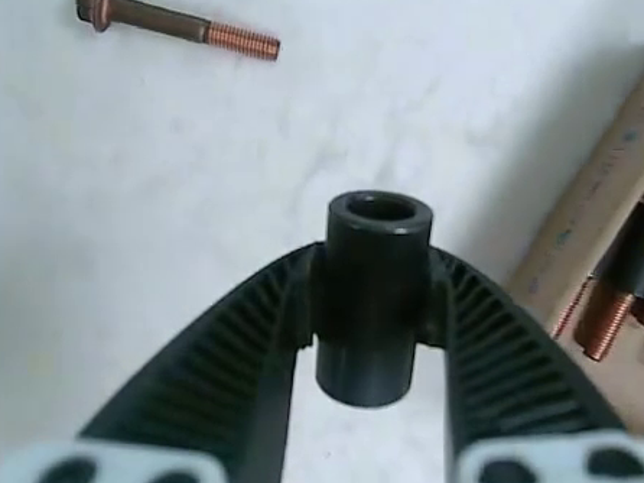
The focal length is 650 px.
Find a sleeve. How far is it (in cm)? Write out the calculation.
Location: (374, 318)
Edges: (377, 191), (377, 407)
Span in the image = 407 − 191 = 216 px
Physical span ≈ 4.3 cm
Depth = focal length × physical span / span in the image = 650 × 4.3 / 216 = 12.9 cm
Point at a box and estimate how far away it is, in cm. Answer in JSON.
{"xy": [605, 159], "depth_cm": 24.4}
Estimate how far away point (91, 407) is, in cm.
26.0
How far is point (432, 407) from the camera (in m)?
0.269
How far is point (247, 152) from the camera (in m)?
0.255
